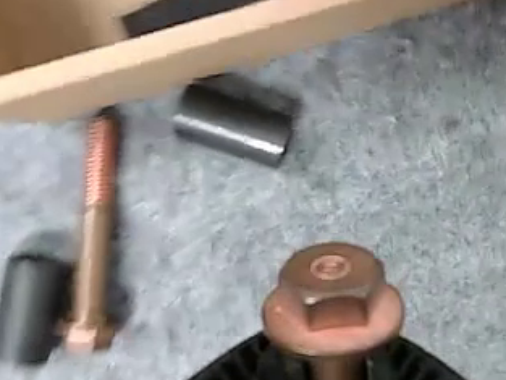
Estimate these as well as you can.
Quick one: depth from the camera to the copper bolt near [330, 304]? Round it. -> around 4 inches
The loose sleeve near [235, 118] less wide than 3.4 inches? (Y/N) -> Y
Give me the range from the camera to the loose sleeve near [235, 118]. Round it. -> around 9 inches
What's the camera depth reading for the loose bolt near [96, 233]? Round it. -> around 9 inches
